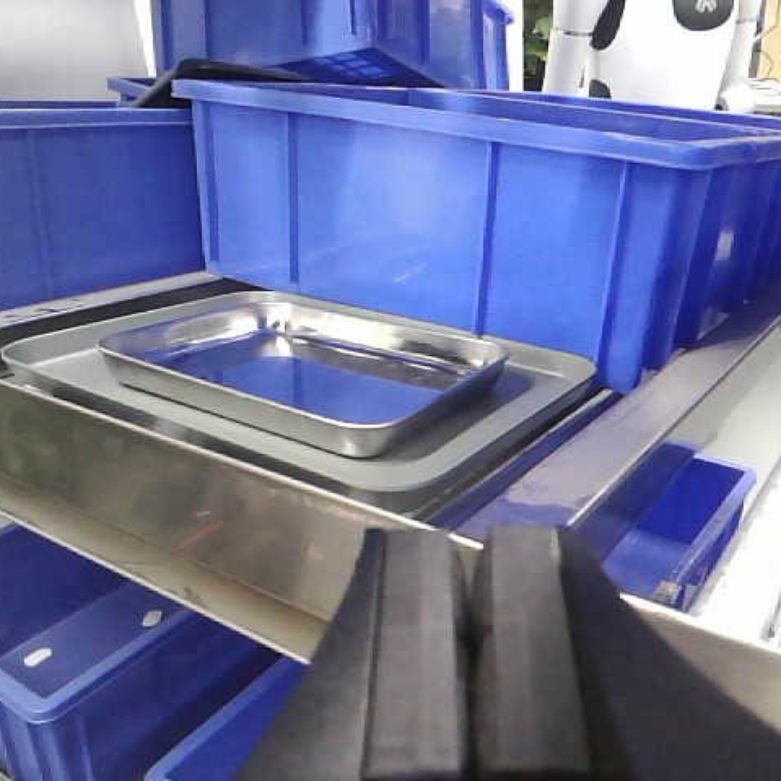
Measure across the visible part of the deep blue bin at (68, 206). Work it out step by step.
True size ≈ 15.1 cm
Endpoints: (67, 109), (70, 295)
Apparent size = sqrt((70 - 67)^2 + (295 - 109)^2) = 186 px
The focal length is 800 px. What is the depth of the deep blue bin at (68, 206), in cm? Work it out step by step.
Depth = focal length * true size / apparent size = 800 * 15.1 / 186 = 64.9 cm
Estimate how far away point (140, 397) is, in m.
0.491
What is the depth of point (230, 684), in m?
0.884
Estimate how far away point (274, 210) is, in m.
0.683
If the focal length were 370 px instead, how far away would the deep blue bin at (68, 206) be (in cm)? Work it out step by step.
Depth = focal length * true size / apparent size = 370 * 15.1 / 186 = 30.0 cm
